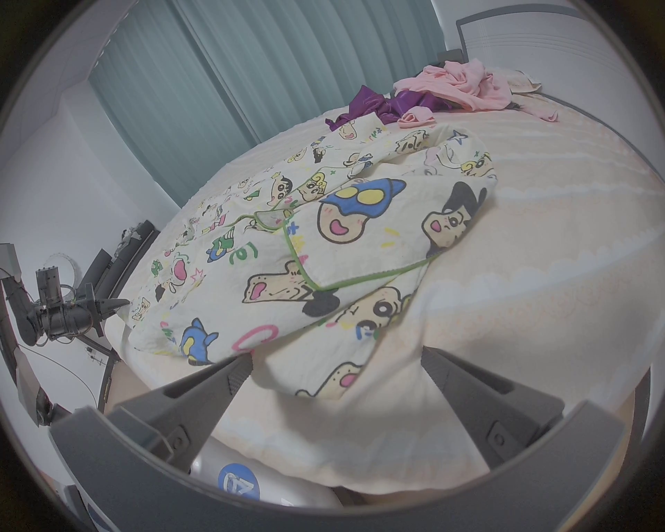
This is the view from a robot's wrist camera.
What's nearer the camera in this picture, pixel (x=303, y=357) or pixel (x=184, y=271)?
A: pixel (x=303, y=357)
B: pixel (x=184, y=271)
-> A
Pixel (x=277, y=408) and pixel (x=319, y=160): which one is nearer to the camera?
A: pixel (x=277, y=408)
B: pixel (x=319, y=160)
-> A
Find the distance between pixel (x=378, y=129) and the camera.
A: 9.6 inches
B: 18.9 inches
C: 4.9 inches
D: 37.2 inches
-> A
Pixel (x=277, y=408) to pixel (x=319, y=160), how far?
A: 17.3 inches
B: 12.3 inches
-> B
I'd like the distance from the camera to pixel (x=296, y=246).
A: 13.0 inches
B: 4.1 inches
C: 7.3 inches
D: 23.2 inches
-> B
